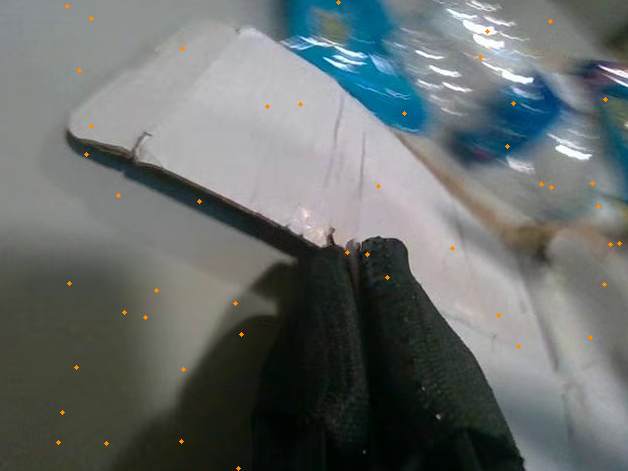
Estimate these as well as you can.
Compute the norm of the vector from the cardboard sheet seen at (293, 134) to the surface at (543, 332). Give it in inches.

4 inches

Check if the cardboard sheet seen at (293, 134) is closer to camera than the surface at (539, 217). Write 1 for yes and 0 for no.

1

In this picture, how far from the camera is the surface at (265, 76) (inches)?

5 inches

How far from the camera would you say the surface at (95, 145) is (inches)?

3 inches

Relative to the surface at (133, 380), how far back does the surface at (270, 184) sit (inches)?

1 inch

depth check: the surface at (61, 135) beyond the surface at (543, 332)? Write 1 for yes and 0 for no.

0

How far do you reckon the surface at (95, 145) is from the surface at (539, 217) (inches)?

7 inches

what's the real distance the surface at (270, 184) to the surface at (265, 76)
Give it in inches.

2 inches

